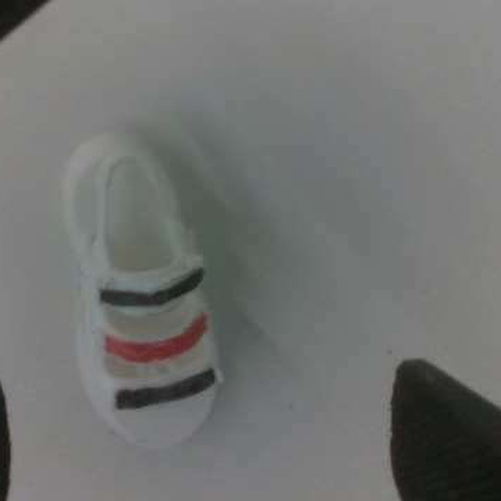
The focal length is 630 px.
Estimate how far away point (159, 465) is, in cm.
27.8
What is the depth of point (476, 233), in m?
0.32
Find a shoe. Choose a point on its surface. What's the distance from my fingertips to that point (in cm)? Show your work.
Where the fingertips would meet: at (207, 405), depth ≈ 11.9 cm
Shoe: at (142, 313), depth ≈ 25.5 cm
Ahead = object depth − fingertip depth = 25.5 − 11.9 = 13.6 cm
Right of the fingertips ≈ -2.2 cm
Down from the fingertips ≈ -0.4 cm
Total distance = √(ahead² + right² + down²) = √(13.6² + (-2.2)² + (-0.4)²) = 13.8 cm
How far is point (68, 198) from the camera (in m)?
0.27
